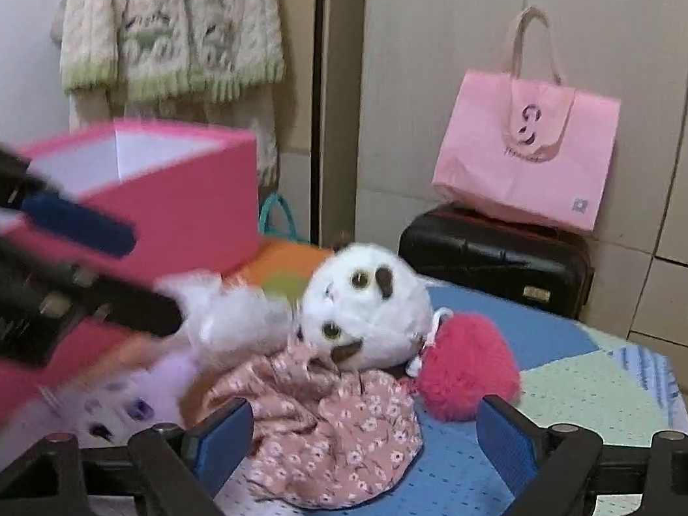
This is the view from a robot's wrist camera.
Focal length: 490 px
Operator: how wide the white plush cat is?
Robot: I'd estimate 7.7 cm.
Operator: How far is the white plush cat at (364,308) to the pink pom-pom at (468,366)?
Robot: I'd say 6.5 cm.
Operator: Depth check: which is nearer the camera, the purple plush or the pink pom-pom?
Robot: The purple plush, it seems.
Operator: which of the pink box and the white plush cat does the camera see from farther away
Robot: The pink box lies farther out.
